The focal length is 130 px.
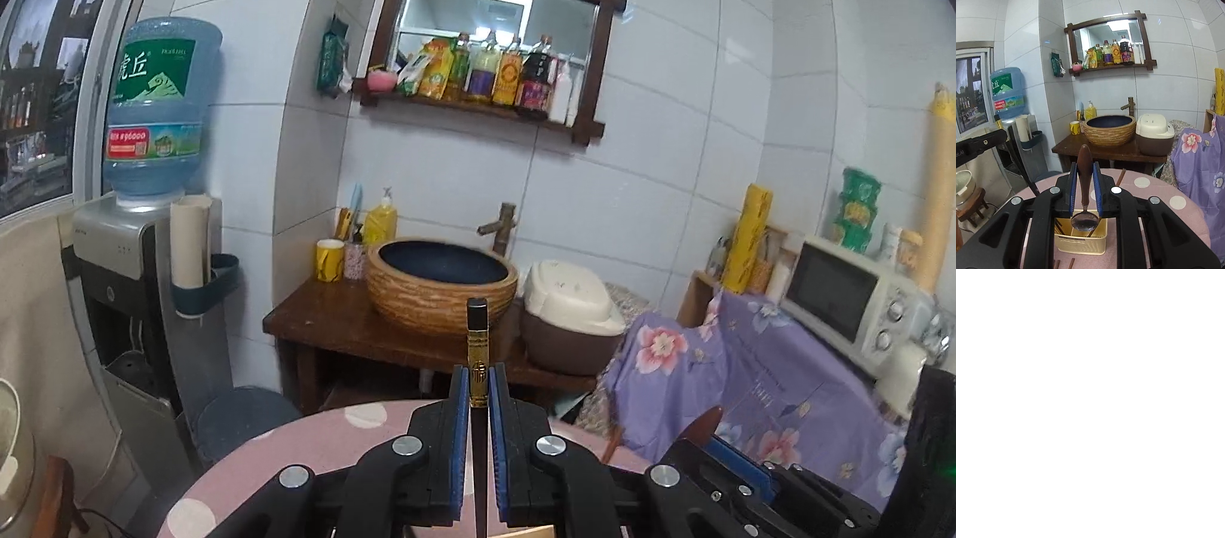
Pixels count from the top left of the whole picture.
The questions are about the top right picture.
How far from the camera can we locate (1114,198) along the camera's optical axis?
72 mm

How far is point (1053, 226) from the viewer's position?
52 mm

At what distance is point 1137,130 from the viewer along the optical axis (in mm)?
672

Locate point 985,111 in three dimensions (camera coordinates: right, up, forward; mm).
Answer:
(-923, 203, 821)

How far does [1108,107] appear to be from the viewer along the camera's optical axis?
3.695 feet

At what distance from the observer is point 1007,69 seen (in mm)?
665

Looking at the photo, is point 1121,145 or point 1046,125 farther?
point 1046,125

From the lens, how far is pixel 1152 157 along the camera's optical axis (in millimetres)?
657

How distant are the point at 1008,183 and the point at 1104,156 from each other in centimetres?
98.4

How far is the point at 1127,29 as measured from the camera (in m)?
0.79

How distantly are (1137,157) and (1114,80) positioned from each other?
2.239 ft

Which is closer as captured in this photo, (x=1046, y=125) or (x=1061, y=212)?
(x=1061, y=212)

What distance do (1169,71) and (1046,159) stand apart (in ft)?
4.33

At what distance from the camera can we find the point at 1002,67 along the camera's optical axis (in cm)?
88.1

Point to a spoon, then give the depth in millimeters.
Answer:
[1084, 186], 118 millimeters

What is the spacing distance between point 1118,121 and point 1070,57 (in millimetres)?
759

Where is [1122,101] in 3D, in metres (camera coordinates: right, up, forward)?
(0.280, 0.283, 1.062)

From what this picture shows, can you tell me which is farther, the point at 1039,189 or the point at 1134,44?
the point at 1134,44
